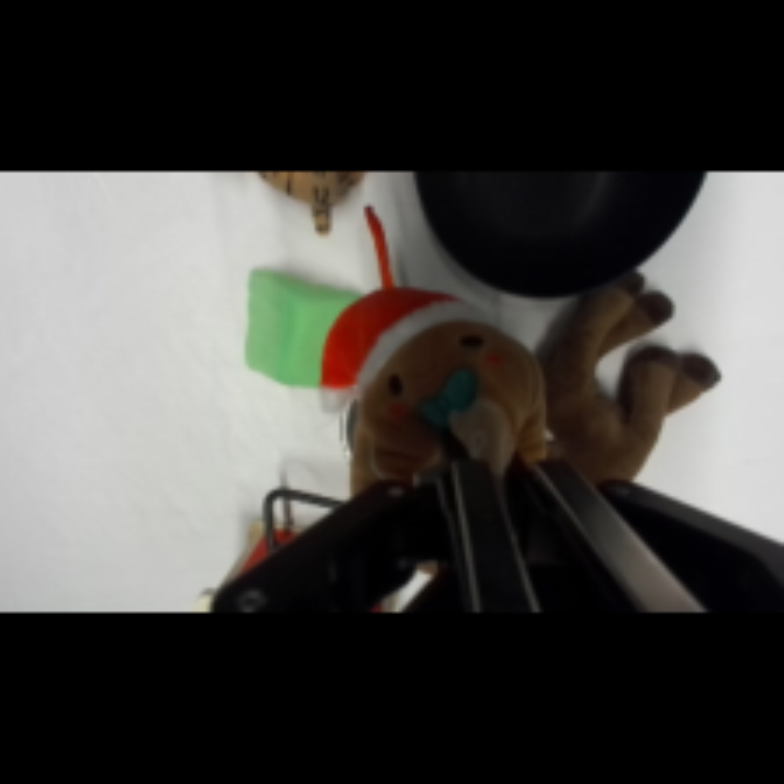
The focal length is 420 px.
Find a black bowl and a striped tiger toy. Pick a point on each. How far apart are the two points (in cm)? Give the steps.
Black bowl: pixel (519, 232), depth ≈ 31.8 cm
Striped tiger toy: pixel (323, 190), depth ≈ 29.5 cm
Offset in the image plane ≈ 14.5 cm
Depth offset = 31.8 - 29.5 = 2.3 cm
Distance = √(offset in the image plane² + depth offset²) = √(14.5² + 2.3²) = 14.7 cm
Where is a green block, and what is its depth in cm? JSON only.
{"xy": [292, 320], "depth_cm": 31.1}
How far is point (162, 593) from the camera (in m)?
0.45
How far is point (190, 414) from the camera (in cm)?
39.2
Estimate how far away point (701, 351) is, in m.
0.34
